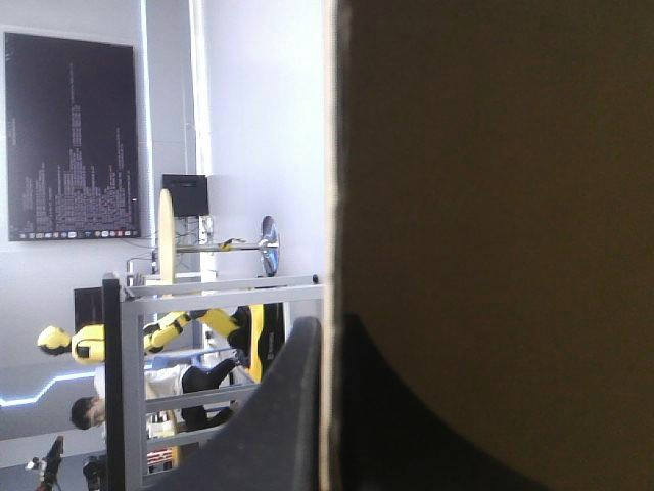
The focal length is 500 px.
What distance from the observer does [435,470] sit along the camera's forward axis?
0.200 feet

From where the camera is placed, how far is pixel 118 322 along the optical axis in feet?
4.925

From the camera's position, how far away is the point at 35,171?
517.1 centimetres

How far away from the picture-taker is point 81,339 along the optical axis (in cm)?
300.4

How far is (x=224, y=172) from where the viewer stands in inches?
190.29

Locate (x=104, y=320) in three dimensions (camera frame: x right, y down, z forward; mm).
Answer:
(-639, 295, 1492)

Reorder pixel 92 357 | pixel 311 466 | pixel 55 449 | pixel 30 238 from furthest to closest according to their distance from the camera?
1. pixel 30 238
2. pixel 92 357
3. pixel 55 449
4. pixel 311 466

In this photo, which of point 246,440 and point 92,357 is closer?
point 246,440

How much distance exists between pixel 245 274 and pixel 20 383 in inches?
112.38

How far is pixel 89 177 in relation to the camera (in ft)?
17.623

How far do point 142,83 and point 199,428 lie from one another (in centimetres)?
377.1

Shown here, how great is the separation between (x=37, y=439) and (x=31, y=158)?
2.826 m

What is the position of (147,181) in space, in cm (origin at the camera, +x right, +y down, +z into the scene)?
(-192.7, -42.4, 558.4)

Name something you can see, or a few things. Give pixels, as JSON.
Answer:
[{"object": "board", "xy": [491, 205]}]

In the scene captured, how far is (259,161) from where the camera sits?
3729mm

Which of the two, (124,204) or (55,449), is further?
(124,204)

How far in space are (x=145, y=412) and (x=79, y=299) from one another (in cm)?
418.6

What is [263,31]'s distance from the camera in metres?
3.536
